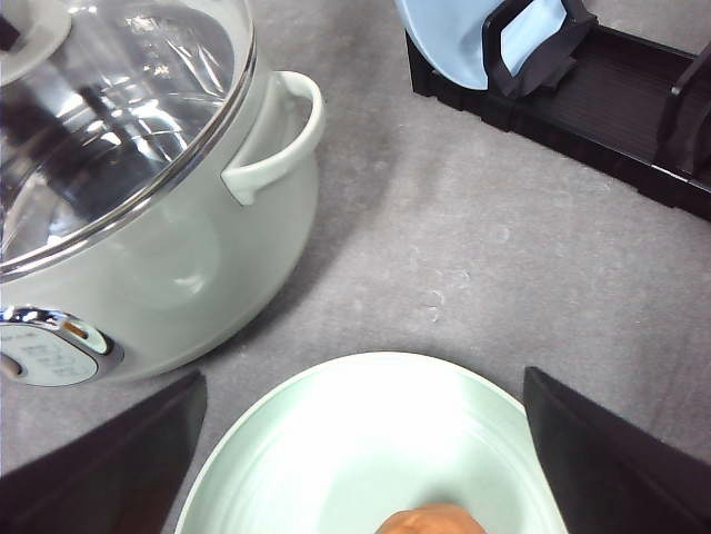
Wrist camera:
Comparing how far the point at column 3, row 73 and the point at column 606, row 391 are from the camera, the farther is the point at column 606, row 391.
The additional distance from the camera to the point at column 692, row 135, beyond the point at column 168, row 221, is 8.5 cm.
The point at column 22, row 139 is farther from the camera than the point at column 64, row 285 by 14.4 cm.
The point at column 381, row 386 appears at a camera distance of 28.0 cm.
